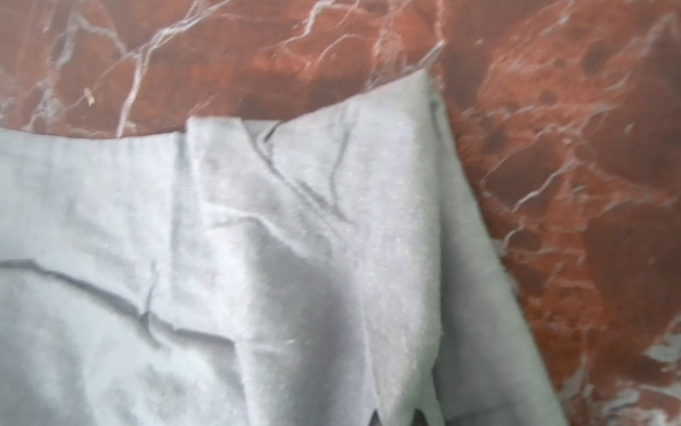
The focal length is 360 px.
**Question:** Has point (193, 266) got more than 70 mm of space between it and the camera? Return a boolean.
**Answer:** true

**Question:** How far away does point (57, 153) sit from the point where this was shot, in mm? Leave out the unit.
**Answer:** 264

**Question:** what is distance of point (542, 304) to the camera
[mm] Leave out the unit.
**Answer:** 109

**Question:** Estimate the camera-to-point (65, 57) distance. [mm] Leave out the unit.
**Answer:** 268

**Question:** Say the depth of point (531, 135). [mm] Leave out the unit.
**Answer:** 112

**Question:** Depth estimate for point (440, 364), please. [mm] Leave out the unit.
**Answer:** 119

